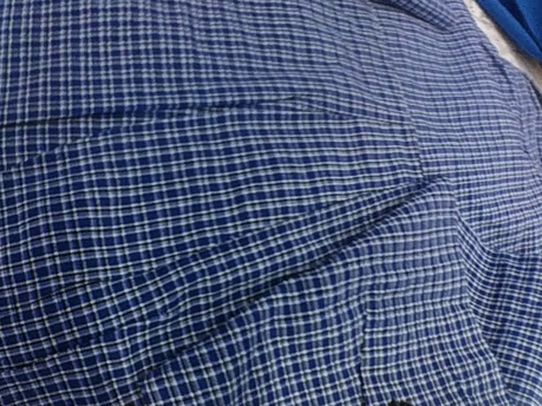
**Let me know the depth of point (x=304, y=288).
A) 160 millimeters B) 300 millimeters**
A) 160 millimeters

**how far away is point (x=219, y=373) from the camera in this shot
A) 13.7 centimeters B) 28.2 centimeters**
A) 13.7 centimeters

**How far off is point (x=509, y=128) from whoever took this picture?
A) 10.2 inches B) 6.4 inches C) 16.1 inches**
A) 10.2 inches

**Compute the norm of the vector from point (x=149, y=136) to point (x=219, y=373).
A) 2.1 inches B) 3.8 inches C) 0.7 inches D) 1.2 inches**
B) 3.8 inches

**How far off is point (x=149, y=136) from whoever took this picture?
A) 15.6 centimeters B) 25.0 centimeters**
A) 15.6 centimeters

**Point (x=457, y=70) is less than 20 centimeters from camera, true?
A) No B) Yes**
A) No

